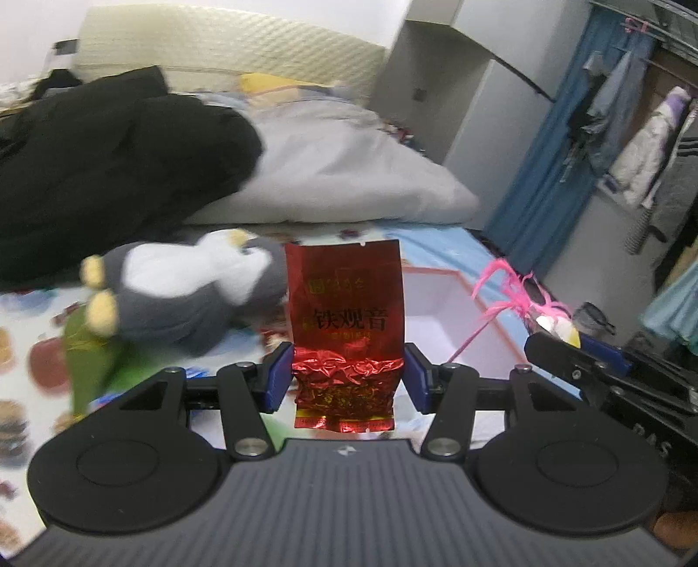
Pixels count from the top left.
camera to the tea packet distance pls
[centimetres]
14.3 centimeters
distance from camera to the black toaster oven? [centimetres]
Black toaster oven not found
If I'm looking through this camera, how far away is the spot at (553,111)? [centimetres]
178.1 centimeters
